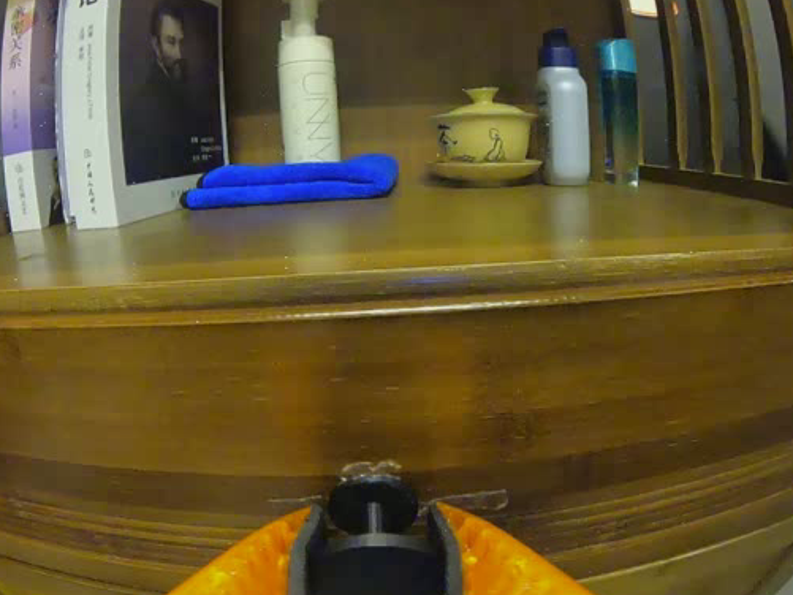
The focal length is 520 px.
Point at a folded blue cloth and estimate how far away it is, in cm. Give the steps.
Position in the image: (295, 181)
Edge pixels: (189, 190), (398, 174)
Size in the image = sqrt((398 - 189)^2 + (190 - 174)^2) = 210 px
True size: about 13.9 cm
Distance from the camera = focal length * true size / size in the image = 520 * 13.9 / 210 = 34.4 cm
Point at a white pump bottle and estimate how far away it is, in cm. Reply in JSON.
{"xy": [307, 75], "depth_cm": 34.3}
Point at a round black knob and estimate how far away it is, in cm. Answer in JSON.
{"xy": [374, 545], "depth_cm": 11.4}
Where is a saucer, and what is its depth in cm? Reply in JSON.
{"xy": [486, 173], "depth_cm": 35.0}
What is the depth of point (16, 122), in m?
0.28
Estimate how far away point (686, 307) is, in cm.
13.6
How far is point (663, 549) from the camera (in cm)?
16.1
